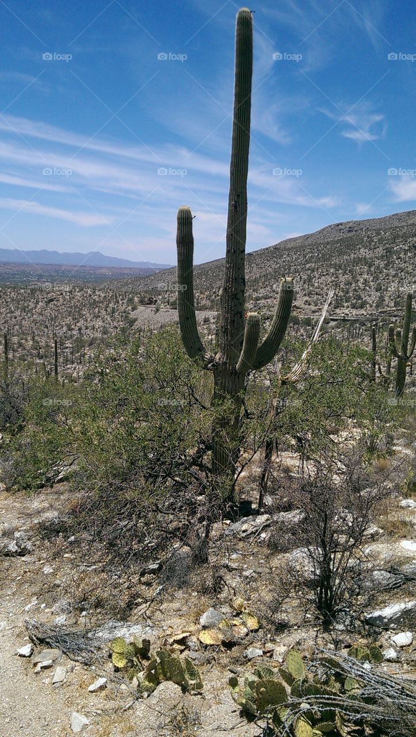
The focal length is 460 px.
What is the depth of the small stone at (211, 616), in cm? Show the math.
Edge pixels: (218, 611), (202, 628)
Real size: about 23.0 cm
Size in the image = sqrt((218 - 202)^2 + (628 - 611)^2) = 23 px
Distance from the camera = focal length * real size / size in the image = 460 * 23.0 / 23 = 460.0 cm
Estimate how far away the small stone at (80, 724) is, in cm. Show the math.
Edge pixels: (76, 712), (76, 733)
Real size: about 15.6 cm
Size in the image = 733 - 712 = 21 px
Distance from the camera = focal length * real size / size in the image = 460 * 15.6 / 21 = 341.7 cm
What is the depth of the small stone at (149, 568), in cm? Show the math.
Edge pixels: (139, 576), (162, 564)
Real size: about 31.5 cm
Size in the image = sqrt((162 - 139)^2 + (576 - 564)^2) = 26 px
Distance from the camera = focal length * real size / size in the image = 460 * 31.5 / 26 = 557.3 cm
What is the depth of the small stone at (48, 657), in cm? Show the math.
Edge pixels: (32, 657), (61, 656)
Real size: about 26.8 cm
Size in the image = sqrt((61 - 32)^2 + (657 - 656)^2) = 29 px
Distance from the camera = focal length * real size / size in the image = 460 * 26.8 / 29 = 425.1 cm
